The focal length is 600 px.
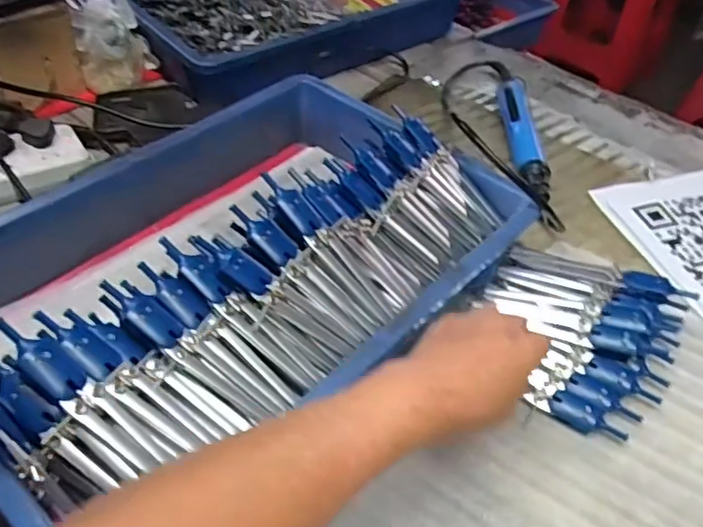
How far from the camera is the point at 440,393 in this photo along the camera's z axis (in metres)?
0.321

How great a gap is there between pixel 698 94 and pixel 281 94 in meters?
2.000

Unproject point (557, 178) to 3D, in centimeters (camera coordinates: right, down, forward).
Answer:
(22.8, -9.4, 67.1)

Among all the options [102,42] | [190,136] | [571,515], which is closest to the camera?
[571,515]

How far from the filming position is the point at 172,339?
1.219 ft

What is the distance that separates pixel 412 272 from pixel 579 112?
0.444 metres

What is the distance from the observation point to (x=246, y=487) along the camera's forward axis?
0.243 m

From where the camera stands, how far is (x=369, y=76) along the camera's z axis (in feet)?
2.665

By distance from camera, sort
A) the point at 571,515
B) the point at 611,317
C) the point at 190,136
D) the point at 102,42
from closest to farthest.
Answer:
the point at 571,515
the point at 611,317
the point at 190,136
the point at 102,42

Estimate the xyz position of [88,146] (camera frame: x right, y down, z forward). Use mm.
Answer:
(-280, -125, 644)

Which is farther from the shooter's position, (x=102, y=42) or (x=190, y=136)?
(x=102, y=42)

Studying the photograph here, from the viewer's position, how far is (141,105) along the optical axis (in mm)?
741

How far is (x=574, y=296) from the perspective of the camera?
518 millimetres

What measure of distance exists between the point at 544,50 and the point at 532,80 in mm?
1522

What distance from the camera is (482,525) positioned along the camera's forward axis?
38.5cm

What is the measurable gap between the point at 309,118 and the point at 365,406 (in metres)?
0.420

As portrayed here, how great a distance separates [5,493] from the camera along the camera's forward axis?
31.6 cm

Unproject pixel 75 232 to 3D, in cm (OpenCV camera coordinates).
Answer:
(-25.9, -2.9, 56.8)

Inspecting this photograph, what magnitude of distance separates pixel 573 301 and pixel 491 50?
1.672 feet

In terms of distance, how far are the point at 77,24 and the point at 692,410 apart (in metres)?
0.747

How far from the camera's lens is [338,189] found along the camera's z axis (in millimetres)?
477

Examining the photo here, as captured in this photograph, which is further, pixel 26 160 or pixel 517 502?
pixel 26 160

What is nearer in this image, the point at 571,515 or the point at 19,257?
the point at 571,515
